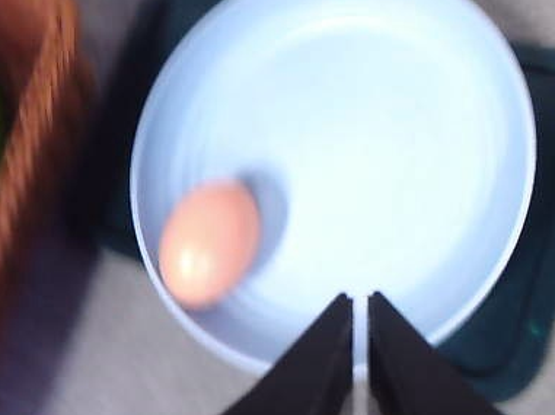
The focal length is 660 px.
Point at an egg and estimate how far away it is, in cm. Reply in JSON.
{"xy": [210, 236], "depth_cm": 29.7}
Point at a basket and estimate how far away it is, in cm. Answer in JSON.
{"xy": [22, 10], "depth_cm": 36.1}
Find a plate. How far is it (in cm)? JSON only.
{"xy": [347, 86], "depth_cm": 33.1}
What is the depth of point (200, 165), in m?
0.346
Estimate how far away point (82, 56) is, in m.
0.393
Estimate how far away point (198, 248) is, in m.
0.296
